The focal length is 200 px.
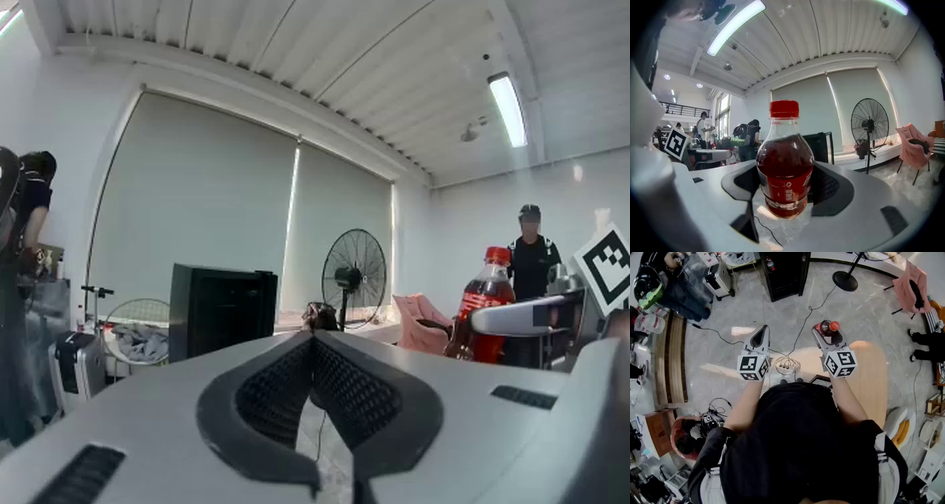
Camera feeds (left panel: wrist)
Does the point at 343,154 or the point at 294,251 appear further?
the point at 343,154

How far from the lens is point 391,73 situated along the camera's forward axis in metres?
1.428

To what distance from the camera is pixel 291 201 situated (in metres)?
2.115

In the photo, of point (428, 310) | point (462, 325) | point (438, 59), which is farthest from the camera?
point (428, 310)

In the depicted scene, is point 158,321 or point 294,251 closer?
point 158,321

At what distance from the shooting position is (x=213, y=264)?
168.8 cm

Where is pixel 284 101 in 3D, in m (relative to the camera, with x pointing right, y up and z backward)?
(-0.308, 1.558, -1.726)

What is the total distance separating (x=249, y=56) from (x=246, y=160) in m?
1.039

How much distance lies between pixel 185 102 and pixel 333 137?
1.700 metres

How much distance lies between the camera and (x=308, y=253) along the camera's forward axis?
7.360 ft

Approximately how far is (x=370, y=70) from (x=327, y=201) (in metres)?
1.511

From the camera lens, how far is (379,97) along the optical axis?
5.795 ft

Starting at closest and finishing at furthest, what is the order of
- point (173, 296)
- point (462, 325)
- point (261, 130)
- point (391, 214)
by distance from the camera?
point (462, 325)
point (173, 296)
point (261, 130)
point (391, 214)

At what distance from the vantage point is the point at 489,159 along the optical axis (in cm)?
244.6

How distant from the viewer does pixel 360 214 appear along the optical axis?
2.696m

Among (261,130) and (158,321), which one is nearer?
(158,321)

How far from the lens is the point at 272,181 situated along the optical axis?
1.995 meters

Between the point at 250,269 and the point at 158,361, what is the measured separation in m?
1.108

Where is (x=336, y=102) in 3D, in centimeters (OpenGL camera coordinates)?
(26.3, 171.0, -193.0)

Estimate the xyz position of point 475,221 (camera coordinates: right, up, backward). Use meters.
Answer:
(2.777, 0.456, -2.932)

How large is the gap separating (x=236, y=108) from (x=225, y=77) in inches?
12.77

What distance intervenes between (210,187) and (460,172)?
3.987 m

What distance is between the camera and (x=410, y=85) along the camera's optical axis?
1.527 m
